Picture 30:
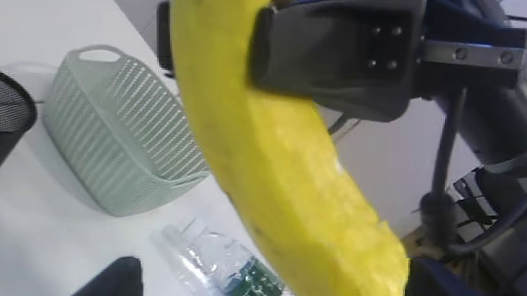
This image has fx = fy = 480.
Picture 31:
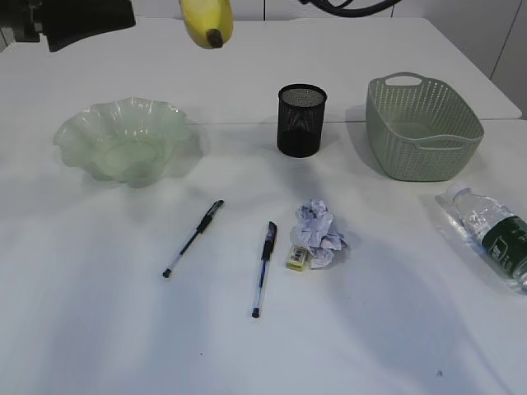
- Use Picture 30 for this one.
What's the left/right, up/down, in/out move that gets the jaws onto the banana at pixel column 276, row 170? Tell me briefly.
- Move 0.0 inches to the right, 0.1 inches up and 2.8 inches forward.
